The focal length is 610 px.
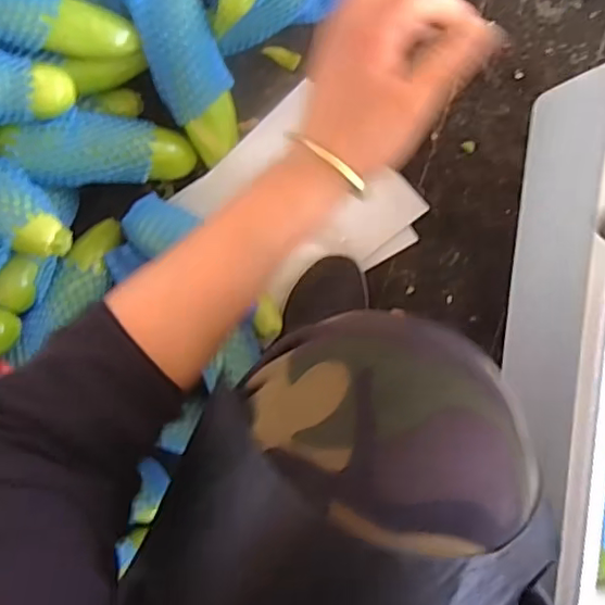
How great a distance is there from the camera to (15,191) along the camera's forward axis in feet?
1.920

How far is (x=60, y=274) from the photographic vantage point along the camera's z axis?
660mm

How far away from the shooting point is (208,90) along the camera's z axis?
64.1 centimetres

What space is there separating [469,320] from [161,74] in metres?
0.454

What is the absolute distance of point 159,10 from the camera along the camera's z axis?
58.3 cm

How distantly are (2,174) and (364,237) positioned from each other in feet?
1.330

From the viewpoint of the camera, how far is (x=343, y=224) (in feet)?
2.373

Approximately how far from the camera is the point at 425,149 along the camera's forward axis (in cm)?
71.8

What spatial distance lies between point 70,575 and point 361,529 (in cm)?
13.7

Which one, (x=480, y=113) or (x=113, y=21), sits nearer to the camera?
(x=113, y=21)

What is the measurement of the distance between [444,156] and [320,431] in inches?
20.59

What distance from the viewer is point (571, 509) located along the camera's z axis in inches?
19.69

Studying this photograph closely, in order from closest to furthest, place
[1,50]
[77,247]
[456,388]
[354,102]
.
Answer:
[456,388] < [354,102] < [1,50] < [77,247]

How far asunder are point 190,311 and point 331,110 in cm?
14.3

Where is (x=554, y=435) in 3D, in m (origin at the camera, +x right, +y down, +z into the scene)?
(0.197, 0.101, 0.518)

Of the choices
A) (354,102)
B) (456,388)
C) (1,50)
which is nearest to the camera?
(456,388)

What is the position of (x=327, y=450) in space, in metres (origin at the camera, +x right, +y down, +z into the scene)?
(0.009, 0.060, 0.266)

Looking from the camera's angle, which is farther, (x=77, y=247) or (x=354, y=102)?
(x=77, y=247)

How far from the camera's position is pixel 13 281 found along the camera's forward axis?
0.624 metres

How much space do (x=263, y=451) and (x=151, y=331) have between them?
104mm

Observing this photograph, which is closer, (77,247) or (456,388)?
(456,388)

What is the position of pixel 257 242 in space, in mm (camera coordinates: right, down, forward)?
(-27, -37, 357)

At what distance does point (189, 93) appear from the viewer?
24.98 inches
